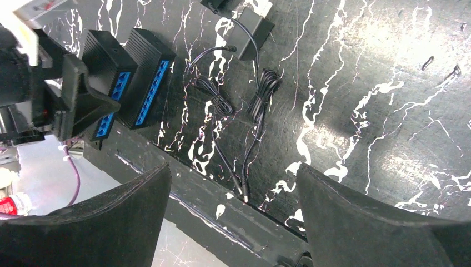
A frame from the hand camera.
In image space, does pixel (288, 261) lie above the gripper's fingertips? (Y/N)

N.

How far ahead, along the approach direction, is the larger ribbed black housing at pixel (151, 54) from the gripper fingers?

Looks like 21.4 cm.

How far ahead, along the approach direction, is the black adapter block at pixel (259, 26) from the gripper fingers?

Looks like 16.1 cm.

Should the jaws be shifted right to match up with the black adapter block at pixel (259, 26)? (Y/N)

Y

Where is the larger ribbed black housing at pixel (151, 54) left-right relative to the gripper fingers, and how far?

Just about 10.5 cm left.

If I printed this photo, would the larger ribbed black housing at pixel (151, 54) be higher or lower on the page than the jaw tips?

The larger ribbed black housing at pixel (151, 54) is higher in the photo.

